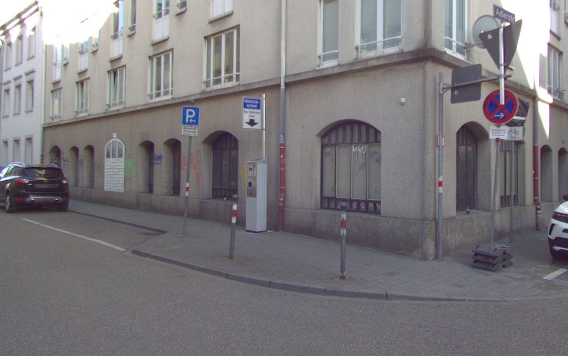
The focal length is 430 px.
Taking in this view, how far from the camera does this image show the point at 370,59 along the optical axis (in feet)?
26.7

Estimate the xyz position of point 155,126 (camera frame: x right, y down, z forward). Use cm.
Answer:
(-428, -167, 1447)

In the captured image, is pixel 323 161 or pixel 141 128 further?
pixel 141 128

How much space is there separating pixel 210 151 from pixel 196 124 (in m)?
2.96

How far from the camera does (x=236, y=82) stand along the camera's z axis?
1140cm

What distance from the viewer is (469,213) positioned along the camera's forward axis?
341 inches

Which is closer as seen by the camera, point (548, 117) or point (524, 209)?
point (524, 209)

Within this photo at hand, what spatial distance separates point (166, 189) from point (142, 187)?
171cm

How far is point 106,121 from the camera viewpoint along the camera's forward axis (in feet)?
56.8

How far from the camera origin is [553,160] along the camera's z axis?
480 inches

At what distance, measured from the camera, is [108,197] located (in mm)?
17033

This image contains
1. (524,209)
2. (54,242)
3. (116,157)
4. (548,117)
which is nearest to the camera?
(54,242)

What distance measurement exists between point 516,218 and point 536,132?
3.20 metres

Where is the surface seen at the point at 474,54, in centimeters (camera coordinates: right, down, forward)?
(396, -248, 851)

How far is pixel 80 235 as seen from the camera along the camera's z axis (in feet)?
34.1

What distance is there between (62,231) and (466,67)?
10.2 meters

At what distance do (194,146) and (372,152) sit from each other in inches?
245

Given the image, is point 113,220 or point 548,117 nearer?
point 548,117

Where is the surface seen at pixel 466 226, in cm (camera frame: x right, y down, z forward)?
(358, 92, 817)

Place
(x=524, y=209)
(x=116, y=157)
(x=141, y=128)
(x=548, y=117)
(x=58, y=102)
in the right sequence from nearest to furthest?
(x=524, y=209)
(x=548, y=117)
(x=141, y=128)
(x=116, y=157)
(x=58, y=102)

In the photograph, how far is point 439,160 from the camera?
7.51 metres

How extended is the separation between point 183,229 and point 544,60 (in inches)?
432

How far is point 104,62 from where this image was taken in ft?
57.3
